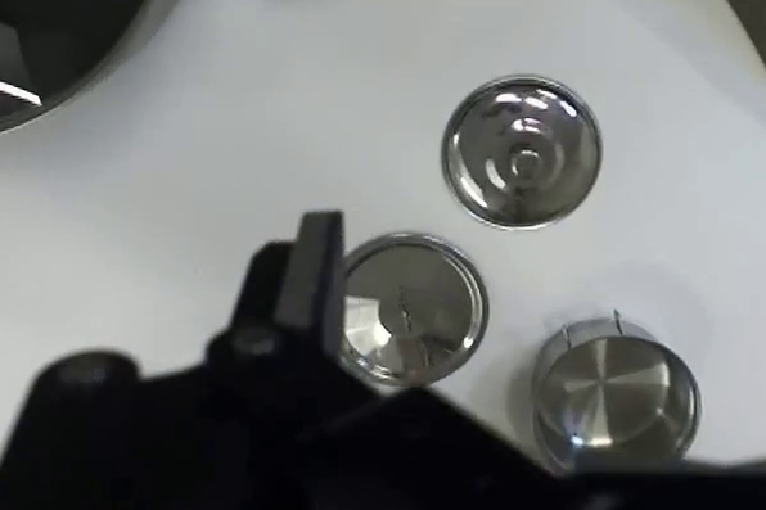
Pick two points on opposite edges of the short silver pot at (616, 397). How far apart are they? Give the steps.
True span ≈ 9.7 cm
Edge pixels: (531, 397), (696, 381)
Span in the image = √((696 - 531)² + (397 - 381)²) = 166 px
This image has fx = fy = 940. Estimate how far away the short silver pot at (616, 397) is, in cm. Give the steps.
Depth = focal length · true span / span in the image = 940 · 9.7 / 166 = 54.9 cm
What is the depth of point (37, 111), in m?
0.474
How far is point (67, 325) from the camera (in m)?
0.578
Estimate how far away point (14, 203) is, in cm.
56.1
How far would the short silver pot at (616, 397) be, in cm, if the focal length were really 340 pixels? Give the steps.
Depth = focal length · true span / span in the image = 340 · 9.7 / 166 = 19.9 cm
